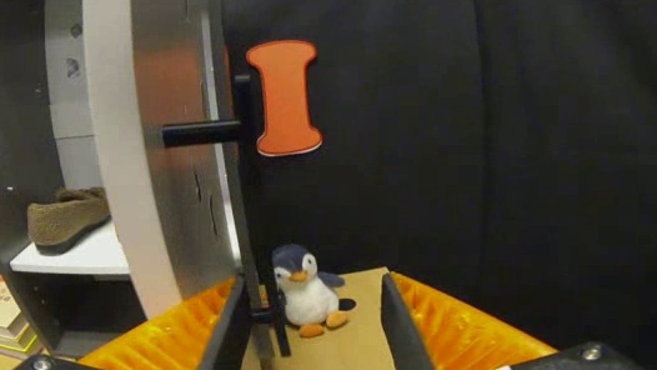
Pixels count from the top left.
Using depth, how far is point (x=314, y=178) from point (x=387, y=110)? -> 268 millimetres.
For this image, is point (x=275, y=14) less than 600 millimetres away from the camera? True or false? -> False.
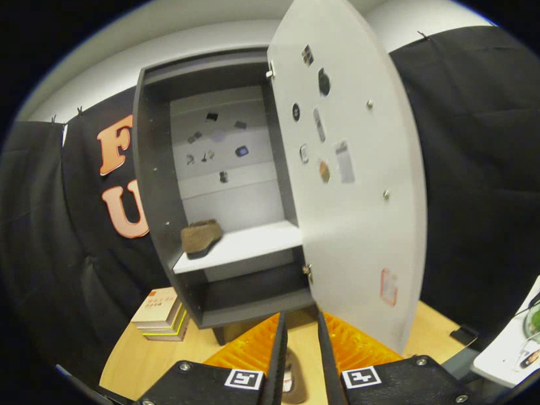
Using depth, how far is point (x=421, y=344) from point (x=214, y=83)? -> 1079 millimetres.
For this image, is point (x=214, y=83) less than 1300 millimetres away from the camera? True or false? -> True.
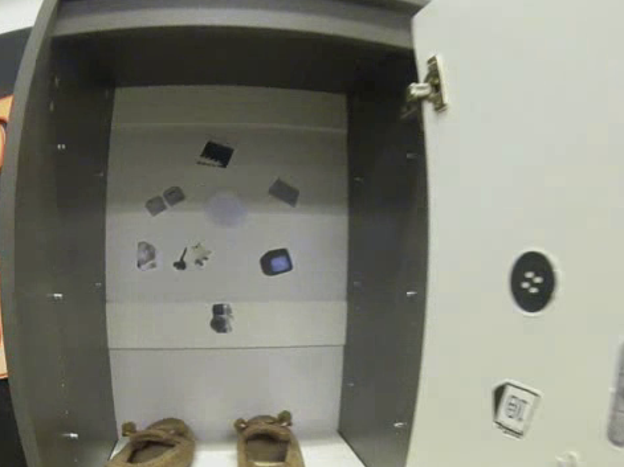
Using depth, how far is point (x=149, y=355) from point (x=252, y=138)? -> 402 millimetres.
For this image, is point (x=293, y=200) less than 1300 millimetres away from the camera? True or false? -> True.
